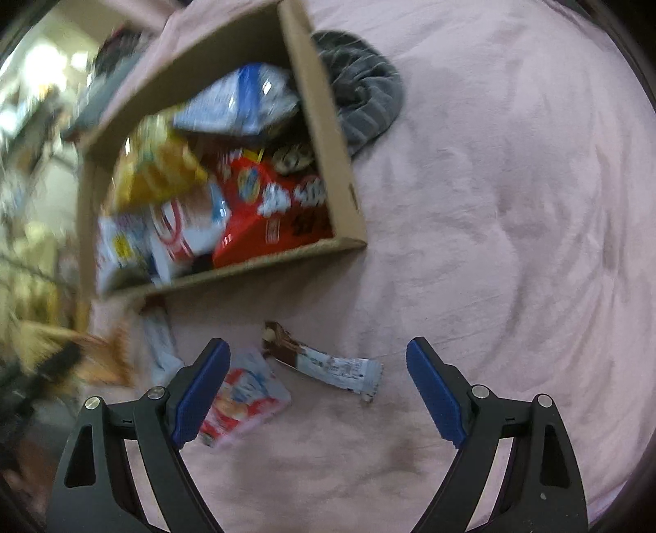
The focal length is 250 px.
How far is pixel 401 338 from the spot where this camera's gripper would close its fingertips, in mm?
56

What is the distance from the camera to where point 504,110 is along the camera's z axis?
150mm

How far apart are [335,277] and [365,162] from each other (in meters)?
0.102

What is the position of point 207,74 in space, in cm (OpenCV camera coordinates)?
(-9.5, -17.2, 15.3)

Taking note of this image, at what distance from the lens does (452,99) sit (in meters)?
0.175

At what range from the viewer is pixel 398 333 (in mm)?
152

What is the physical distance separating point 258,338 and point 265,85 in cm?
18.0

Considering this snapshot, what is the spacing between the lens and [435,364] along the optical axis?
0.282ft

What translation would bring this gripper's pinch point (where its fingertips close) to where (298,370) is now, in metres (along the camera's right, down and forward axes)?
(-0.014, 0.027, 0.029)

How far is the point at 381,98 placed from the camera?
0.578 ft

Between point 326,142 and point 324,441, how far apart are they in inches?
7.15

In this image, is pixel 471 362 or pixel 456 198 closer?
pixel 471 362

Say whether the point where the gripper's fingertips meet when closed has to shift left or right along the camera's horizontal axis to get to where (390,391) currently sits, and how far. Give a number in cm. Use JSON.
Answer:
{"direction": "right", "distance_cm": 4.5}

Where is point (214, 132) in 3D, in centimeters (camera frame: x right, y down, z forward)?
(-6.6, -9.0, 13.5)

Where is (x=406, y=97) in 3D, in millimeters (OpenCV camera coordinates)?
(89, -176, 198)

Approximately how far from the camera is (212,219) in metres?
0.177

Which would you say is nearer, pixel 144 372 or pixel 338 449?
pixel 338 449

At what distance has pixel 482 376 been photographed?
123mm

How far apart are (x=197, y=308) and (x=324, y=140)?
185 millimetres

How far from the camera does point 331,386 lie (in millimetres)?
158

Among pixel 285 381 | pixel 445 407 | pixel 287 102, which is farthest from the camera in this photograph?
pixel 285 381

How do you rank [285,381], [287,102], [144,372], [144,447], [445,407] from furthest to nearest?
1. [144,372]
2. [285,381]
3. [287,102]
4. [445,407]
5. [144,447]

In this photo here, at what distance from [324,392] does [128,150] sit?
0.785 ft

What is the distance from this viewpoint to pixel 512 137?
0.477 feet

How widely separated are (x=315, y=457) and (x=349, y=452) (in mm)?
26

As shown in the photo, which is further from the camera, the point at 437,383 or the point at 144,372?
the point at 144,372

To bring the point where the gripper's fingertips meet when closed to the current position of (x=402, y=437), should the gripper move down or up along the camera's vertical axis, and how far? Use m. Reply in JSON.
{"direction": "down", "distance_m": 0.069}
